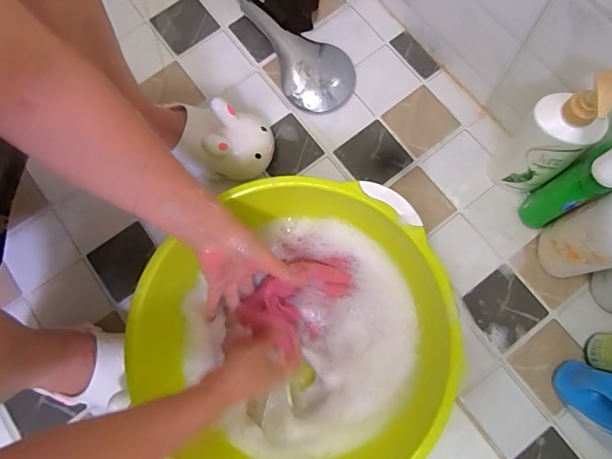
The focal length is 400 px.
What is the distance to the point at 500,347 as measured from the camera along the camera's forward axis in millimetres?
556

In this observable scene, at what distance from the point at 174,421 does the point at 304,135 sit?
1.517 feet

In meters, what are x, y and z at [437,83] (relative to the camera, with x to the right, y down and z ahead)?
(0.221, -0.244, 0.660)

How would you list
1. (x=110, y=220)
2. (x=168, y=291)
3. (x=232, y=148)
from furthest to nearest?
(x=110, y=220) > (x=232, y=148) > (x=168, y=291)

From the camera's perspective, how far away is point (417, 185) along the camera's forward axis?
626 mm

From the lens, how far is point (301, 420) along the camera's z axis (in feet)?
1.748

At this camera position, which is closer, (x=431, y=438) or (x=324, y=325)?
(x=431, y=438)

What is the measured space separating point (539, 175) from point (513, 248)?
11.7 centimetres

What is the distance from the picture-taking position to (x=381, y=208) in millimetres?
468

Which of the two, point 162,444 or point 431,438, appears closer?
point 162,444

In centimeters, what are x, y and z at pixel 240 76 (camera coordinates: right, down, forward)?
(-11.2, -26.4, 70.6)

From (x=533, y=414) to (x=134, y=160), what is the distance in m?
0.584

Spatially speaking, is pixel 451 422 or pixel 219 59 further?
pixel 219 59

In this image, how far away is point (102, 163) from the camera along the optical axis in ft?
1.187

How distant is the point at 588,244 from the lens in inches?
17.44

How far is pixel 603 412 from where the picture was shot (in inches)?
17.85

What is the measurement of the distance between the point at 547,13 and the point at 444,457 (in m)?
0.567

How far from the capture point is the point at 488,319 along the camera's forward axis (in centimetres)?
56.8

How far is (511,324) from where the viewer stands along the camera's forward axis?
1.843ft

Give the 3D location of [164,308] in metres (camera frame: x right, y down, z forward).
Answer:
(-0.171, 0.097, 0.508)

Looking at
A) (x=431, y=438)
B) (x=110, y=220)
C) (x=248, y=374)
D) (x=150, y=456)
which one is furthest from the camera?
(x=110, y=220)

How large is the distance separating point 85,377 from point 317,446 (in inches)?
12.25

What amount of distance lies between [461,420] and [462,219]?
28.7 cm
